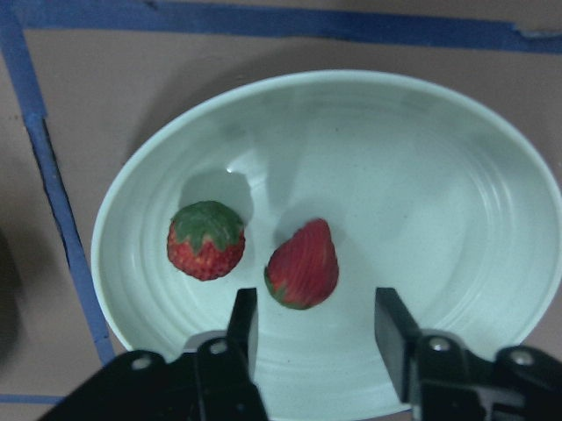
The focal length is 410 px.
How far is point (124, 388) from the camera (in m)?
0.093
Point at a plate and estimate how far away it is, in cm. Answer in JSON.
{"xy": [437, 201], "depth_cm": 17.2}
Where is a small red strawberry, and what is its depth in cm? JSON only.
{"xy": [205, 236], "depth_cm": 15.3}
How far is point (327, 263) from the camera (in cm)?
17.3
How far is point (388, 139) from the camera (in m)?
0.152
